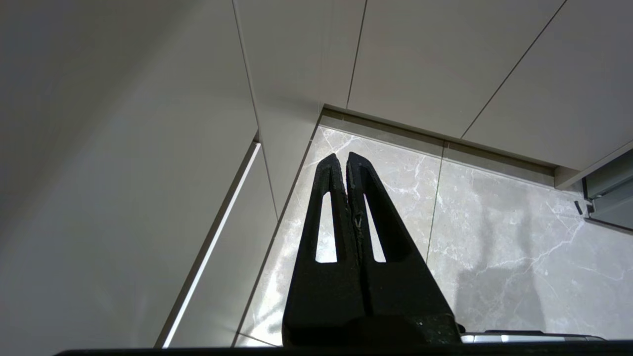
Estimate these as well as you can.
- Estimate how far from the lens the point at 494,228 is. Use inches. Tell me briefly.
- Roughly 33.3in from the viewpoint.
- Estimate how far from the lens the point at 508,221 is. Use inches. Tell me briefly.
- 33.7in or so.
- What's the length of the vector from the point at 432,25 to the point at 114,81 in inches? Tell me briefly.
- 24.0in or so.
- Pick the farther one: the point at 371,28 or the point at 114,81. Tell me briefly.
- It would be the point at 371,28.
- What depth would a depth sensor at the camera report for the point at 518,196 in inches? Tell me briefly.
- About 35.0in.
